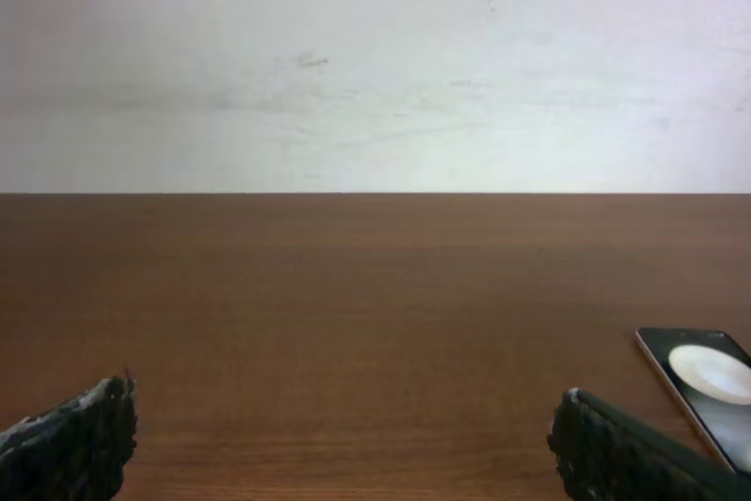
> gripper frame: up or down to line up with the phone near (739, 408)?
down
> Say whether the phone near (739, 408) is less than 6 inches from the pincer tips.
no
